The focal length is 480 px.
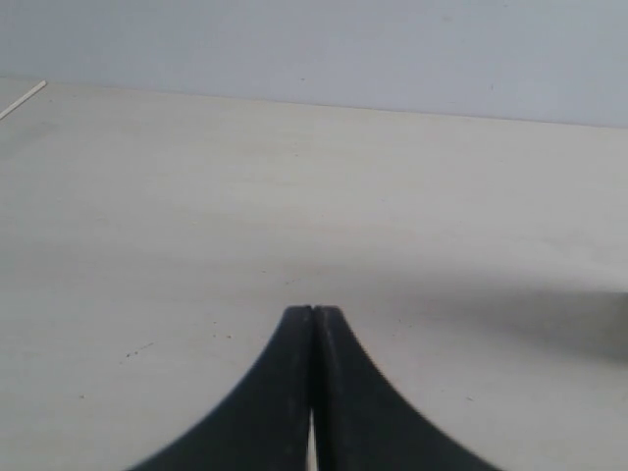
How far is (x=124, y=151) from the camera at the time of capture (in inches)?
20.70

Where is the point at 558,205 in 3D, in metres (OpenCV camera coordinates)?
(0.250, -0.008, 0.495)

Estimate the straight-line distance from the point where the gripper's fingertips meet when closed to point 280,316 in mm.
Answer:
236

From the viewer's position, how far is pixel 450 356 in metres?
0.33

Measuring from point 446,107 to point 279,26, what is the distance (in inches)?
9.78

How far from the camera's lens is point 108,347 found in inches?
12.58

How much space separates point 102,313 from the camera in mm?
342

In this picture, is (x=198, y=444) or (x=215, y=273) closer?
(x=198, y=444)

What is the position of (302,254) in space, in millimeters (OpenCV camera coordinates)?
(-8, 35, 406)

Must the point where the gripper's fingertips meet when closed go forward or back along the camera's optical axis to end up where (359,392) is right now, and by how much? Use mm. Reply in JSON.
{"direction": "back", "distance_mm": 41}

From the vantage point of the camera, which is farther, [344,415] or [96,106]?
[96,106]

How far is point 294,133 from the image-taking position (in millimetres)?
588

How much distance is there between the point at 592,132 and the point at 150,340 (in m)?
0.61

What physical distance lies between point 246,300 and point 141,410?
0.339 ft

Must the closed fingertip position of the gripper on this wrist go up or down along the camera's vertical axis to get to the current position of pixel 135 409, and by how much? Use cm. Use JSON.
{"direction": "down", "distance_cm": 8.3}

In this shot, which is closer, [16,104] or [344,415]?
[344,415]

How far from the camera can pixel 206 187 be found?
478 millimetres

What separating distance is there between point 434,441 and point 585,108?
70.7cm

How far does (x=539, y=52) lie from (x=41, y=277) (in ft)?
1.97

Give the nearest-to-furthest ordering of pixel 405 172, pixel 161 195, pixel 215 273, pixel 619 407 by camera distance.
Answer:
pixel 619 407 → pixel 215 273 → pixel 161 195 → pixel 405 172

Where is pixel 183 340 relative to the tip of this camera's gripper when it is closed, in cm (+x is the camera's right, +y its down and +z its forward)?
(-8.9, 5.4, 20.8)

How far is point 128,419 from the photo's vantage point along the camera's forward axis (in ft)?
0.92

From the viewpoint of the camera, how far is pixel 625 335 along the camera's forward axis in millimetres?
358

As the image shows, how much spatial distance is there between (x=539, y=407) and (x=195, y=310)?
236mm

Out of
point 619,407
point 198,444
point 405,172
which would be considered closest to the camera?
point 198,444

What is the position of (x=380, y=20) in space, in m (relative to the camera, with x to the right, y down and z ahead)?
(0.083, -0.235, 0.591)

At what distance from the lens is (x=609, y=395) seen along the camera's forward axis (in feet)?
1.03
